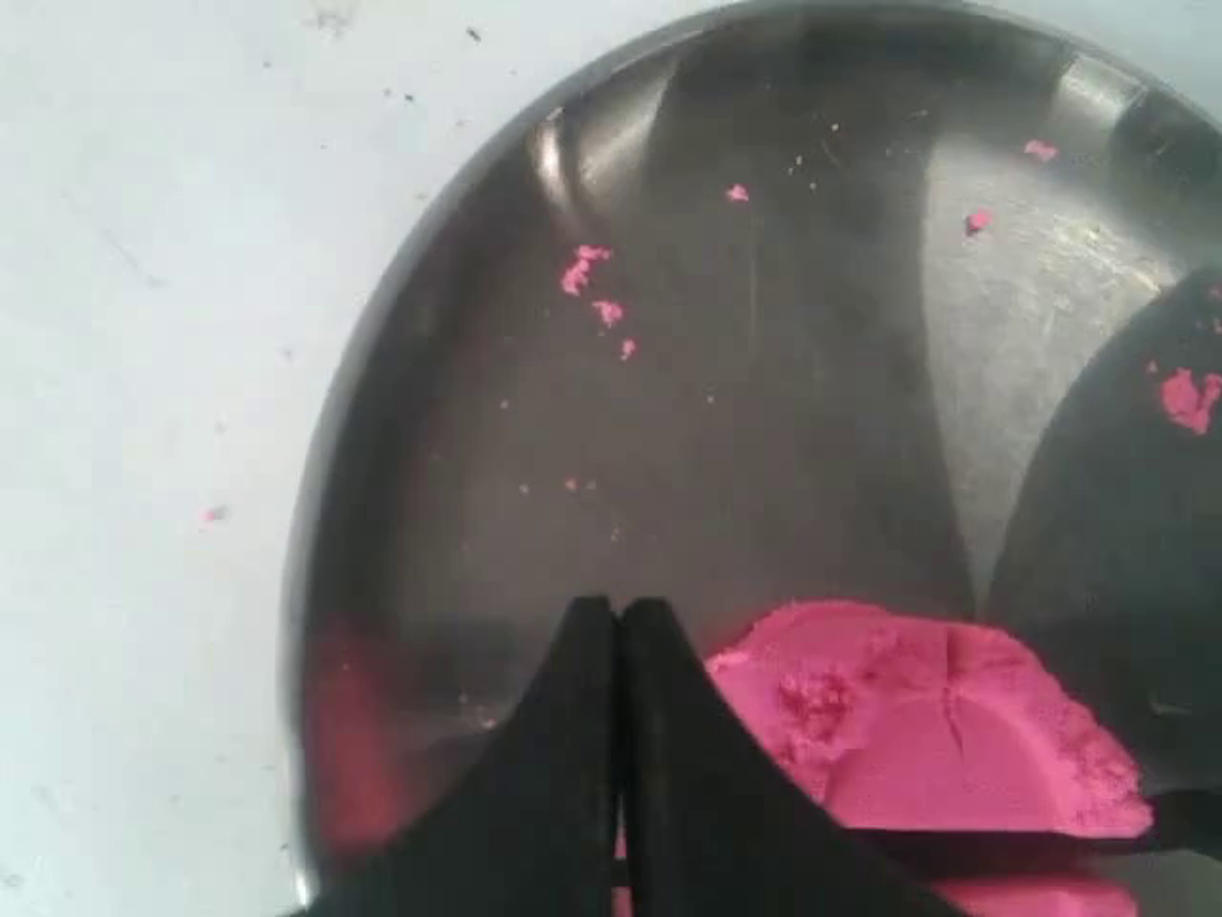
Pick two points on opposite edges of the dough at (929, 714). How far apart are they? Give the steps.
Real size ≈ 3.1 cm
Edge pixels: (926, 832), (933, 620)
Apparent size = √((933 − 926)² + (832 − 620)²) = 212 px
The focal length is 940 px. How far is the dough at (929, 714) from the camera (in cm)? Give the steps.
Distance from the camera = focal length × real size / apparent size = 940 × 3.1 / 212 = 13.7 cm
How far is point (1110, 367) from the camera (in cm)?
22.1
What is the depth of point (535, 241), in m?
0.181
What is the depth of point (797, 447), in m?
0.192
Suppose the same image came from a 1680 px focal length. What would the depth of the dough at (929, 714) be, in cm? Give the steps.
Distance from the camera = focal length × real size / apparent size = 1680 × 3.1 / 212 = 24.6 cm
